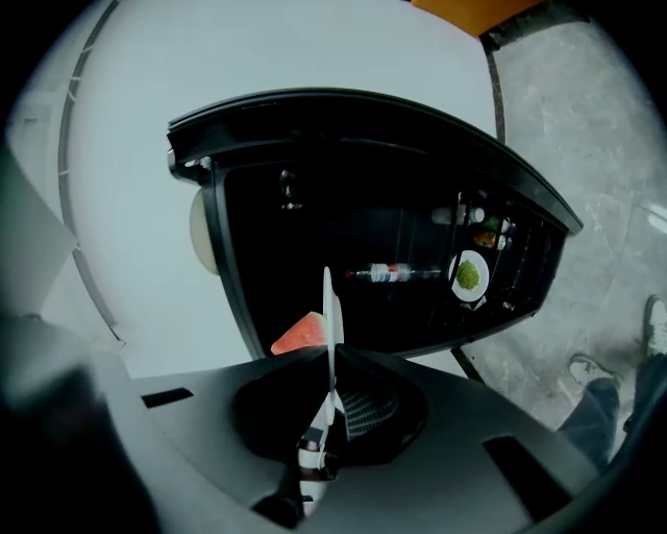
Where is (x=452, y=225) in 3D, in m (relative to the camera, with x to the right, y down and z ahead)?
(0.207, -0.073, 0.234)

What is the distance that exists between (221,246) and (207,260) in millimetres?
29

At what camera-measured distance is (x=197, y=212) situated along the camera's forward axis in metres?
0.153

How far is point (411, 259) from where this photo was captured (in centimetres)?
52.8

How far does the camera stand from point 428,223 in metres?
0.491

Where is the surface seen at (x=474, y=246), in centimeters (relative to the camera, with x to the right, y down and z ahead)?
(56.0, -8.4, 50.6)

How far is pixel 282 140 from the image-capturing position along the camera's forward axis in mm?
113

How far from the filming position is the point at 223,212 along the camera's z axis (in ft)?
0.531

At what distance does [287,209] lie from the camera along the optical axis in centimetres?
22.5

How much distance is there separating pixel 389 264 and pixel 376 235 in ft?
0.356

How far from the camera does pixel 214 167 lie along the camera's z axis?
0.140 metres

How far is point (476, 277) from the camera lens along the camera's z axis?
1.180 ft

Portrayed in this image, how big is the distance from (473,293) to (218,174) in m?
0.612

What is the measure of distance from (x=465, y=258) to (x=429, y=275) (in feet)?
0.463

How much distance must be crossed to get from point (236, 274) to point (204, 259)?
0.047 metres

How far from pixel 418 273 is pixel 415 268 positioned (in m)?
0.021

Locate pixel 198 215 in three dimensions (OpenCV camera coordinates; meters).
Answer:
(-0.169, -0.065, 0.155)

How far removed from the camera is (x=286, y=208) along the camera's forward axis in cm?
22.3
